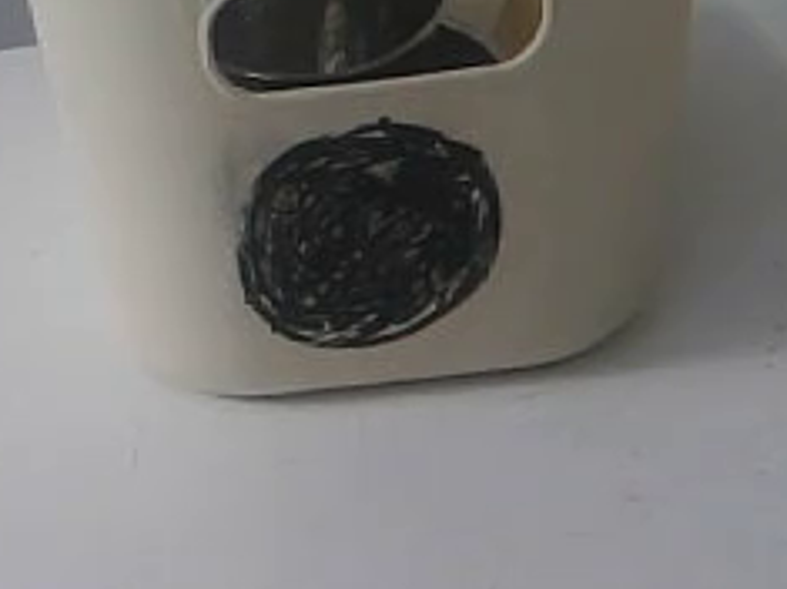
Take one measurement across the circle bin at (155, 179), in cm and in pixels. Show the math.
True size: about 14.6 cm
Edges: (61, 102), (684, 102)
Size in the image = 684 - 61 = 623 px
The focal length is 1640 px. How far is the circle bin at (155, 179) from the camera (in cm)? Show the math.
Depth = focal length * true size / size in the image = 1640 * 14.6 / 623 = 38.4 cm
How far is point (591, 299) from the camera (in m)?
0.42
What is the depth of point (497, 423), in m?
0.42
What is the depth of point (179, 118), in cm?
36.4
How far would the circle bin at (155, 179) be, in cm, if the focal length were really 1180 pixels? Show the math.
Depth = focal length * true size / size in the image = 1180 * 14.6 / 623 = 27.7 cm
